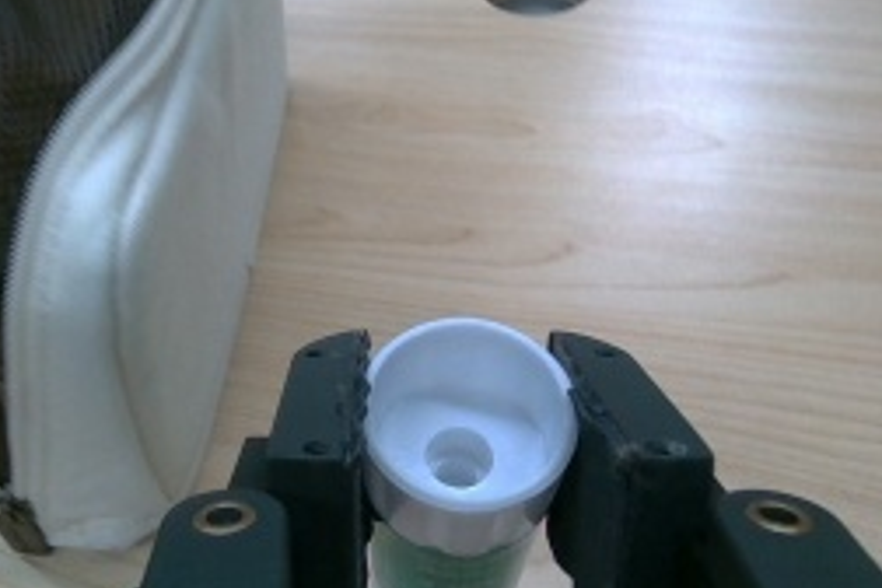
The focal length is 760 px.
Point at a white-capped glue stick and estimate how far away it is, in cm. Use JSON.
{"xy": [470, 421], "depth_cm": 9.4}
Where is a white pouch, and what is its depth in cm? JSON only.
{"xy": [78, 362], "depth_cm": 13.7}
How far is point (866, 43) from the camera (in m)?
0.30
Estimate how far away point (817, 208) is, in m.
0.25
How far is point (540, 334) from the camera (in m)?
0.23
